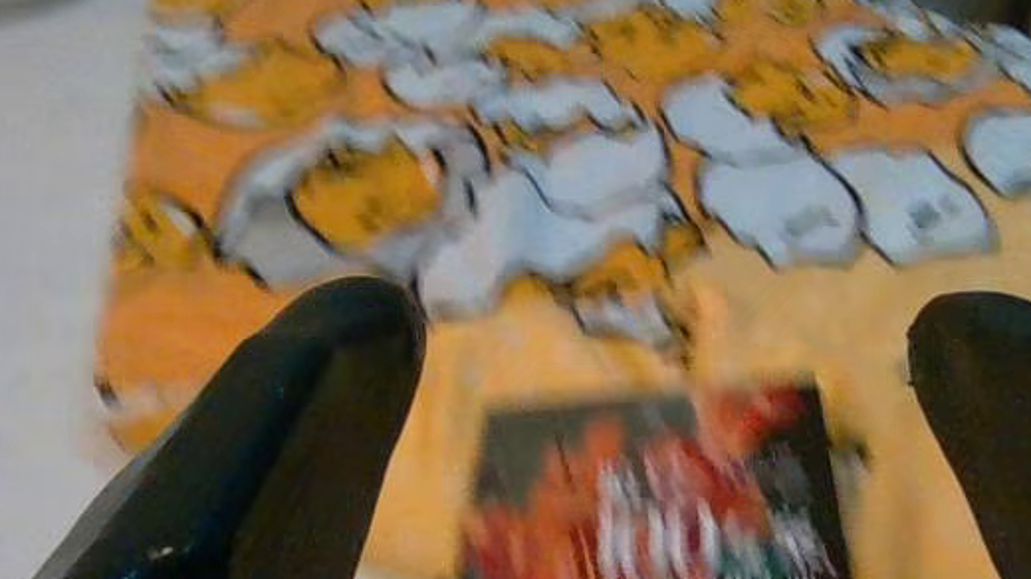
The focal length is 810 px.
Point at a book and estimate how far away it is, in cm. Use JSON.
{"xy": [655, 552], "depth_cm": 28.3}
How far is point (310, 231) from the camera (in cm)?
49.2
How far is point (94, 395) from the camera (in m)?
0.393
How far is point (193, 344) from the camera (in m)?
0.406
